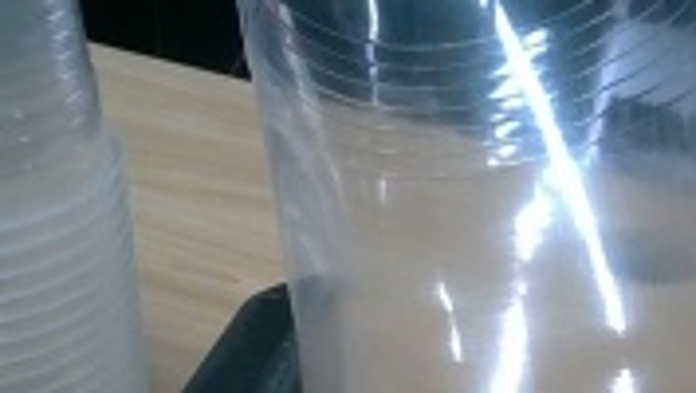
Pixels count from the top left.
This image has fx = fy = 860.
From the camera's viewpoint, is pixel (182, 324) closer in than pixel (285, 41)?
nope
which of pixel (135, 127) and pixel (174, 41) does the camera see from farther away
pixel (174, 41)
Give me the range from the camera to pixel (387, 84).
3.1 inches
